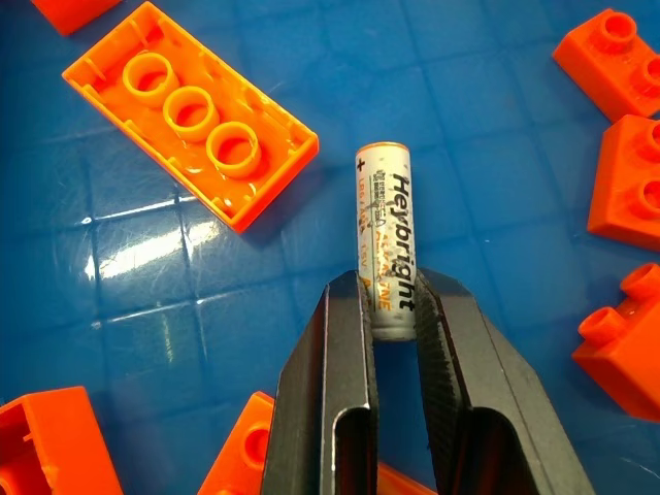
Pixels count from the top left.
The battery has a depth from the camera of 10 cm.
Based on the photo, the length of the battery is estimated at 5 cm.
